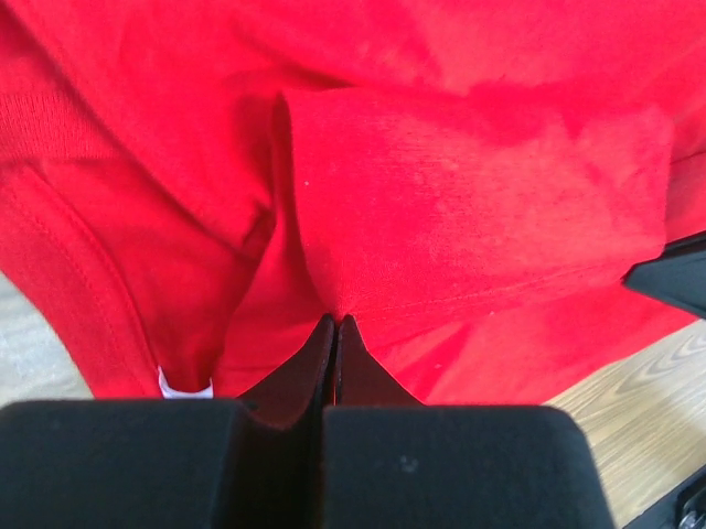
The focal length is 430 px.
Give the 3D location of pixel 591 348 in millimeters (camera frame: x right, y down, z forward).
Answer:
(143, 48, 260)

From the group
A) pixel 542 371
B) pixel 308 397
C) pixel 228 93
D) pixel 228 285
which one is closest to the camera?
pixel 308 397

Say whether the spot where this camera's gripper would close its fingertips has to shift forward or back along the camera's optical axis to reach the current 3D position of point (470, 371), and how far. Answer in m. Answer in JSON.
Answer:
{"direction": "forward", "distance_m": 0.067}

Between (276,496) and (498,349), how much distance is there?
18.8 centimetres

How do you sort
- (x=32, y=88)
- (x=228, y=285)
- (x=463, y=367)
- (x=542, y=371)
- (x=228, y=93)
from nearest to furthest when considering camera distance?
(x=32, y=88) < (x=228, y=93) < (x=228, y=285) < (x=463, y=367) < (x=542, y=371)

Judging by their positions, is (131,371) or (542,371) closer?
(131,371)

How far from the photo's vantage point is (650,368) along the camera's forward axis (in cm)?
32.9

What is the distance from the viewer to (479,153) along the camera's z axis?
0.16m

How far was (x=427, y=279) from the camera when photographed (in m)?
0.15

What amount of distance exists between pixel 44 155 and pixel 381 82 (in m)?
0.11

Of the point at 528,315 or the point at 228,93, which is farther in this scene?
the point at 528,315

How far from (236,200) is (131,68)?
45 millimetres

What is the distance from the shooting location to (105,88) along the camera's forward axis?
114 mm

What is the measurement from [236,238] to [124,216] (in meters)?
0.03

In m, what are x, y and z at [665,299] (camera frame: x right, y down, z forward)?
(0.141, 0.013, 0.194)

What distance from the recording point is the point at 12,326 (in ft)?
0.44

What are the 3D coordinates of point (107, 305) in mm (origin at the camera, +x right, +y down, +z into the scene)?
(-79, 11, 136)

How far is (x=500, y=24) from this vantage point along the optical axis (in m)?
0.17

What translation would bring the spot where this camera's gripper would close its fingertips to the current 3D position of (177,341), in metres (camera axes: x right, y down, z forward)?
(-0.056, 0.006, 0.001)

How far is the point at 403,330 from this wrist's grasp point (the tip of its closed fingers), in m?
0.04

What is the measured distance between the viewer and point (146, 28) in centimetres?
11.4

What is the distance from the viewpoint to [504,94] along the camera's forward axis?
17.4 centimetres

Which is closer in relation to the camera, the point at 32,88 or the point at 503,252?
the point at 32,88

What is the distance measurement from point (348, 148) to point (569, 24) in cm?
12.0

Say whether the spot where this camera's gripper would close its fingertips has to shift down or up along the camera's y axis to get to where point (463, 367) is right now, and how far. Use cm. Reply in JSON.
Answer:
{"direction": "down", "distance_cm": 3.0}

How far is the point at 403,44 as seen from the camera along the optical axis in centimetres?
14.8

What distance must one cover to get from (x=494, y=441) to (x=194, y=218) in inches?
4.96
